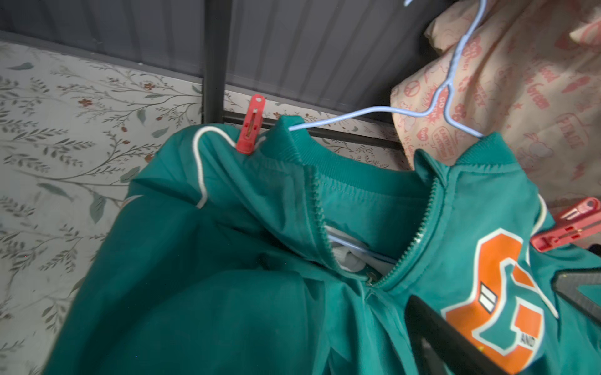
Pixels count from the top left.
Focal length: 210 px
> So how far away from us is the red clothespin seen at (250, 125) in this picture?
0.177 m
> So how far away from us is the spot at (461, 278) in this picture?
0.150 m
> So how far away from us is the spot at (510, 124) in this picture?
0.355 m
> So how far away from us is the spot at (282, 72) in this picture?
0.480 m
